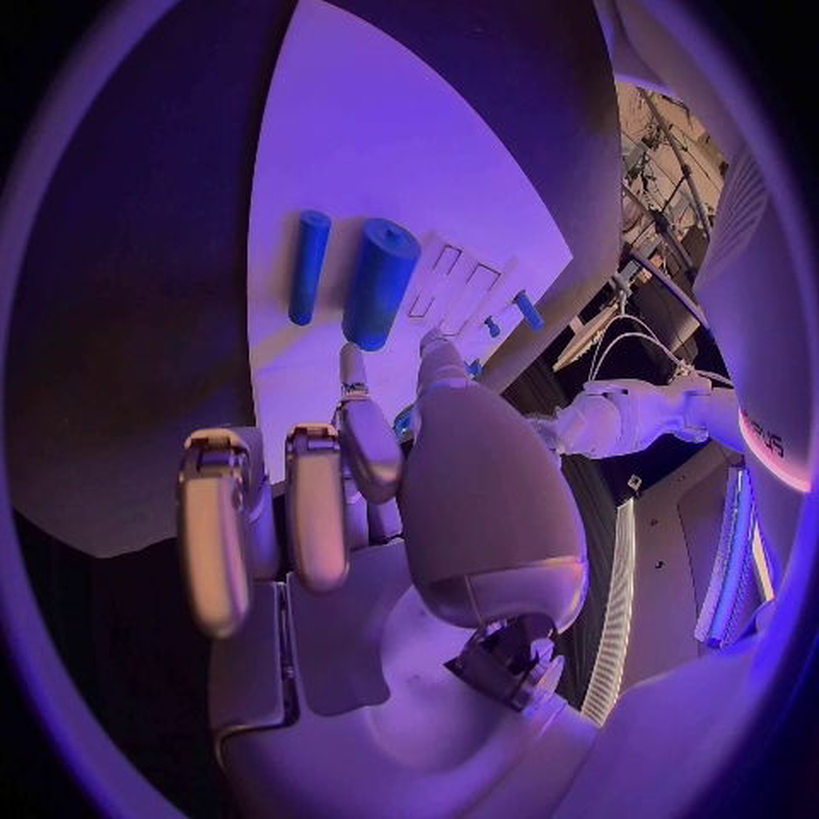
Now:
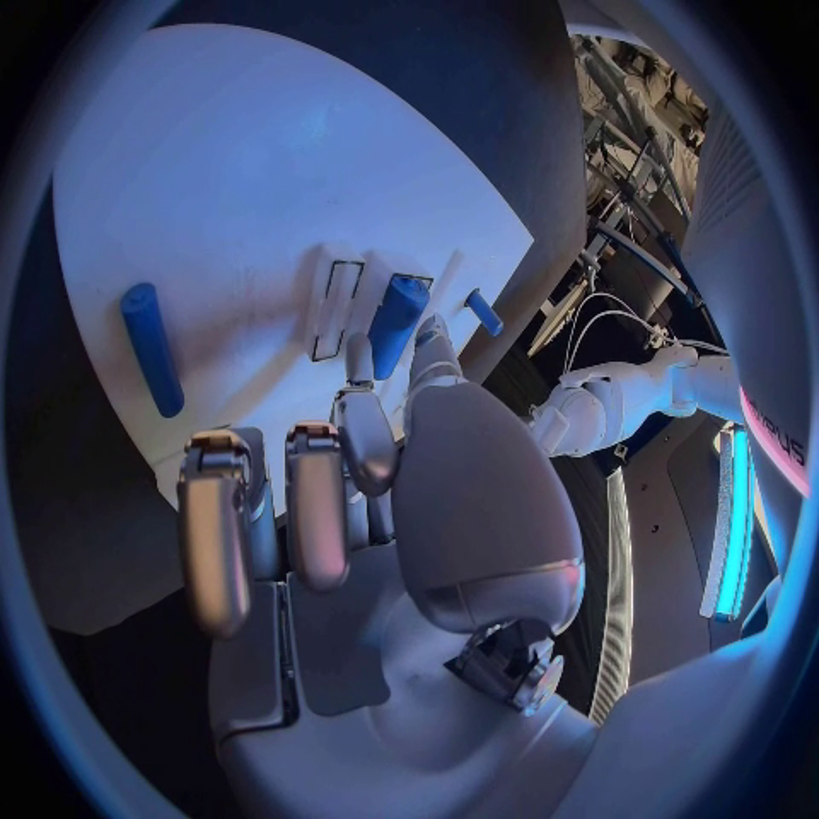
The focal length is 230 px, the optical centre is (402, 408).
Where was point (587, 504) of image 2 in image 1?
[596, 527]
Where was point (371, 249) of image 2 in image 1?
[461, 242]
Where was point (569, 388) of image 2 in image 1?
[591, 394]
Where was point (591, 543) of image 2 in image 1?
[594, 565]
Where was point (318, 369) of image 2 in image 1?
[402, 326]
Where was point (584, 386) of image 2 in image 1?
[604, 395]
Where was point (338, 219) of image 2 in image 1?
[448, 216]
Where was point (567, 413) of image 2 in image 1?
[587, 415]
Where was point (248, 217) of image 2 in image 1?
[399, 196]
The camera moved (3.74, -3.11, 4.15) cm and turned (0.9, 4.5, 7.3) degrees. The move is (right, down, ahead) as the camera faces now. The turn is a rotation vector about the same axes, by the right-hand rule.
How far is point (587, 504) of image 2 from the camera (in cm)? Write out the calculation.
In image 1: (596, 527)
Lens distortion: too large to triangulate
Depth: about 161.7 cm
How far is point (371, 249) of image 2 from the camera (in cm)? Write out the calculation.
In image 1: (461, 242)
Lens distortion: too large to triangulate
Depth: about 11.7 cm
